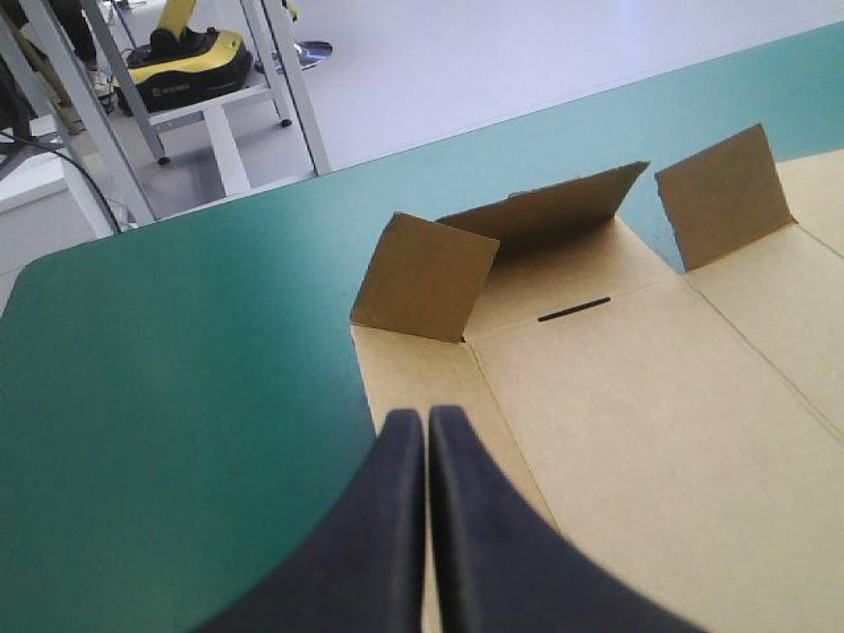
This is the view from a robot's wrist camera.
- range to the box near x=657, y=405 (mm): 424
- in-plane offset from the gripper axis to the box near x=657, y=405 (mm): 156 to the right, 152 down
